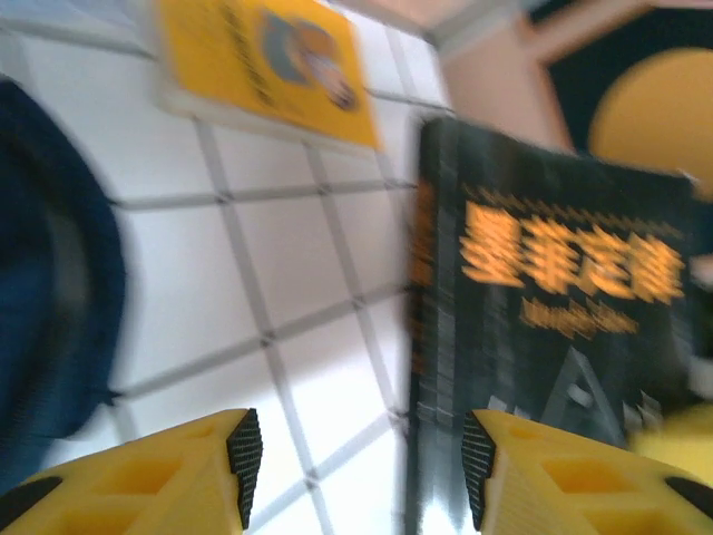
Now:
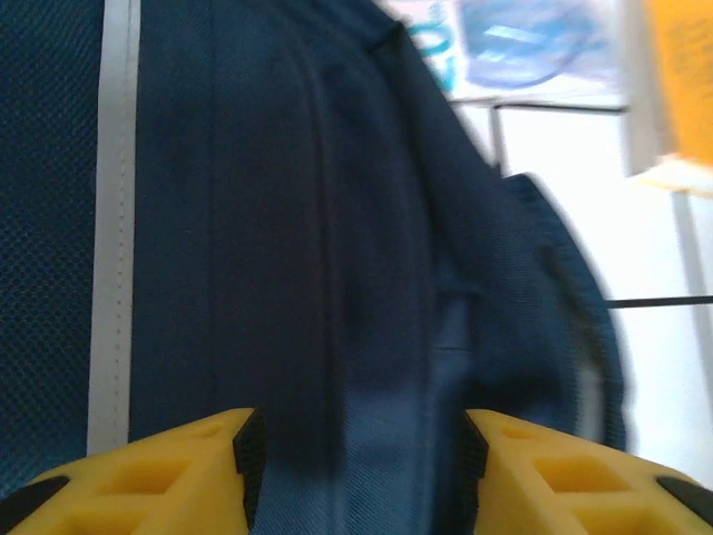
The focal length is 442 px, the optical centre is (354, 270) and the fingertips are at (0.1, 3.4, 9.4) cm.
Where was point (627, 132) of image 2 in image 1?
[145, 70]
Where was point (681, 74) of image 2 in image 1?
[180, 29]
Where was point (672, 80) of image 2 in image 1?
[173, 33]
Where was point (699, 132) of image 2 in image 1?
[203, 74]
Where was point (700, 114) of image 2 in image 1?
[204, 62]
